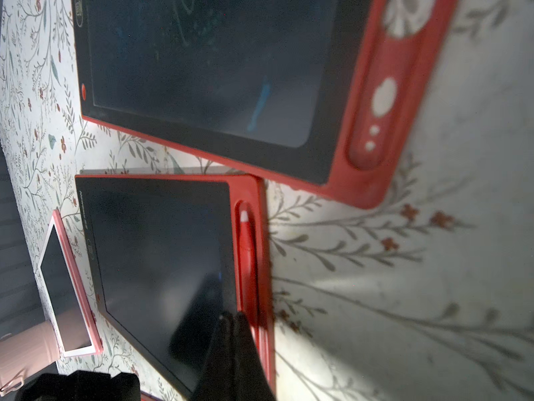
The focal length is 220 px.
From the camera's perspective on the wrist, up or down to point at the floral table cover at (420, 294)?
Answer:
Up.
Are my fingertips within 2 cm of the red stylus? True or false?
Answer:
False.
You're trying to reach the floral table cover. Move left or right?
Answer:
Right.
